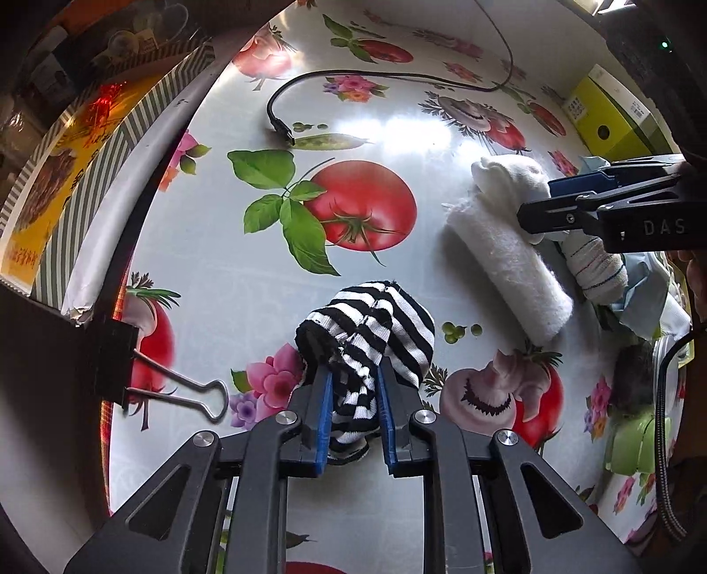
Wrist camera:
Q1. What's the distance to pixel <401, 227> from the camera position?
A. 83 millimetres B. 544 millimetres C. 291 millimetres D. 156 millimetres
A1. D

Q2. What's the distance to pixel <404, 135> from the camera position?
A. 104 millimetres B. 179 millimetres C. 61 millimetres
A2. B

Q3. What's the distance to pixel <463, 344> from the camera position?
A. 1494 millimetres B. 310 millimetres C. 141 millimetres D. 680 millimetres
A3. C

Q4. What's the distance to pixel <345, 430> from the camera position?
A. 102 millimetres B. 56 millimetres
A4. A

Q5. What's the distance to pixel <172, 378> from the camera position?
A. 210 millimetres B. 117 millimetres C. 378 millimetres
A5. B

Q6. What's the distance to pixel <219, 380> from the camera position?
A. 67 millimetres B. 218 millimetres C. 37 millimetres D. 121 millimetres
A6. D

